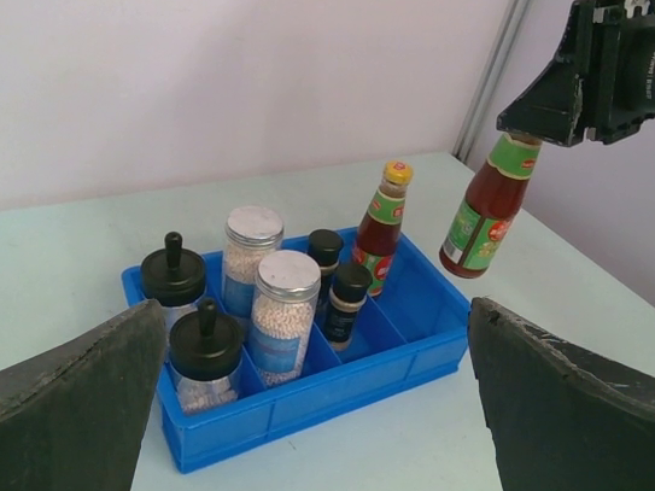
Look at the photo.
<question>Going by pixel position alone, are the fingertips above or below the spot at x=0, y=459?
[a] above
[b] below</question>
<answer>[a]</answer>
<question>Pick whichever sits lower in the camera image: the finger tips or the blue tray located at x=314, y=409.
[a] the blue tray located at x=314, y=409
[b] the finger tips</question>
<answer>[a]</answer>
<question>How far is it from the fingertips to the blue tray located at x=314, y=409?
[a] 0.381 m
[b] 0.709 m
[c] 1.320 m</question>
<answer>[a]</answer>
